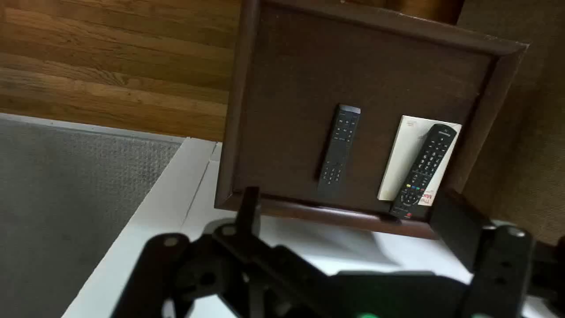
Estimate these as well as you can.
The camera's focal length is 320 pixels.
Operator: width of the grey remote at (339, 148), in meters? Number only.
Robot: 0.048
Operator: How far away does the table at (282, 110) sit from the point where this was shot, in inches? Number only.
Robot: 24.3
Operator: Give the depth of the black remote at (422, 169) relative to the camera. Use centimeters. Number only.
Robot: 65.0
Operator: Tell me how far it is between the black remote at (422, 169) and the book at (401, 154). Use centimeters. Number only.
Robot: 5.1
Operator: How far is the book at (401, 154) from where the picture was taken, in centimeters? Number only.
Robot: 66.2
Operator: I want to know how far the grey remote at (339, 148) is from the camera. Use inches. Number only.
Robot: 25.0
